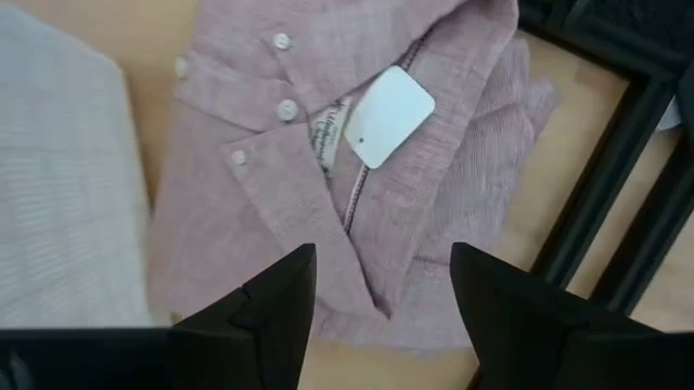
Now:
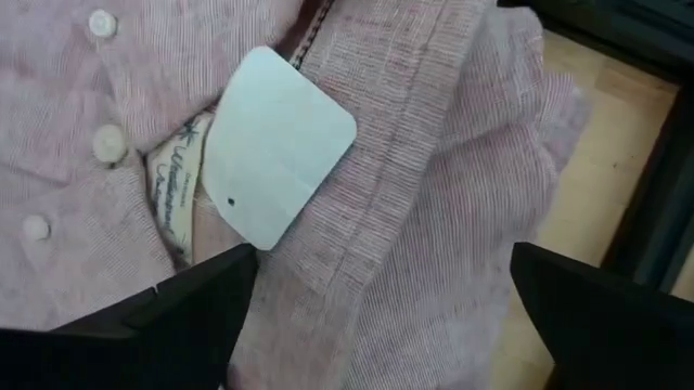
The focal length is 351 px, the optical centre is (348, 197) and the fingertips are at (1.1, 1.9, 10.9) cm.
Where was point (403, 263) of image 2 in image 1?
[449, 179]
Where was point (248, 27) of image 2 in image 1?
[377, 50]
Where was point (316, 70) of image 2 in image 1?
[415, 76]
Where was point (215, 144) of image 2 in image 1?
[357, 111]
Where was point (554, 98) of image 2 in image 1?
[536, 92]
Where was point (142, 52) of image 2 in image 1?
[308, 59]
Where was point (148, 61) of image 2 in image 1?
[312, 64]
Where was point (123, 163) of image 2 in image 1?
[295, 120]
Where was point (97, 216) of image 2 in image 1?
[279, 151]
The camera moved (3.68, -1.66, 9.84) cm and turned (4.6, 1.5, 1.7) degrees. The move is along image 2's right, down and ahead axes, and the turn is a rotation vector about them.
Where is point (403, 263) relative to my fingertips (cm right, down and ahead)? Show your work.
Match in image 1: (449, 179)
Lens distortion: small
With the camera's turn undone = (449, 179) rotated by (-4.6, -1.5, -1.7) degrees = (439, 204)
Disparity in y = 204 - 263 = -59 px
Pixels from centre = 204 - 197 = 7 px
Depth = (focal length * move down - pixels from centre * move ahead) / disparity = (351 * (-1.66) - 7 * 9.84) / (-59) = (-582.66 - 68.88) / (-59) = -651.54 / (-59) = 11.0 cm
Right of the camera = (x - centre x) * depth / focal length = (403 - 348) * 11.0 / 351 = 1.7 cm
Down from the camera = (y - centre y) * depth / focal length = (263 - 197) * 11.0 / 351 = 2.1 cm
From the fingertips = (right, down, depth) - fingertips = (1.7, 2.1, 11.0) - (1.1, 1.9, 10.9) = (0.6, 0.2, 0.1) cm
Between the fingers? yes
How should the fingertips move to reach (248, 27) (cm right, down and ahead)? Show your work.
Match in image 1: (377, 50)
Lens distortion: small
With the camera's turn undone = (377, 50) rotated by (-4.6, -1.5, -1.7) degrees = (363, 82)
Disparity in x = 363 - 248 = 115 px
Pixels from centre = 363 - 348 = 15 px
Depth = (focal length * move right - pixels from centre * move ahead) / disparity = (351 * 3.68 - 15 * 9.84) / 115 = (1291.68 - 147.6) / 115 = 1144.08 / 115 = 9.9 cm
Right of the camera = (x - centre x) * depth / focal length = (248 - 348) * 9.9 / 351 = -2.8 cm
Down from the camera = (y - centre y) * depth / focal length = (27 - 197) * 9.9 / 351 = -4.8 cm
From the fingertips = (right, down, depth) - fingertips = (-2.8, -4.8, 9.9) - (1.1, 1.9, 10.9) = (-3.9, -6.7, -1.0) cm
Between the fingers? no
